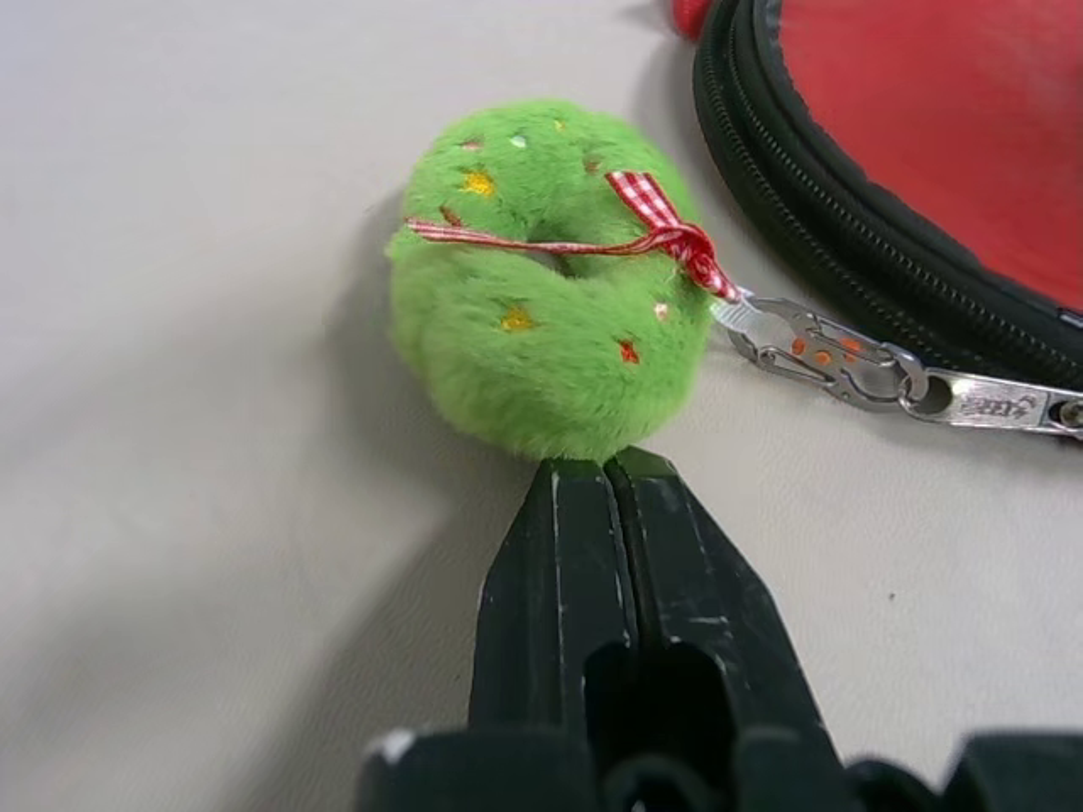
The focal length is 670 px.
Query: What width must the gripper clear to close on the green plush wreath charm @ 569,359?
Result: I'd put it at 2.0 inches.
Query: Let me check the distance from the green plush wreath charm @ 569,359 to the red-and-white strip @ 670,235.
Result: My estimate is 1.1 inches.
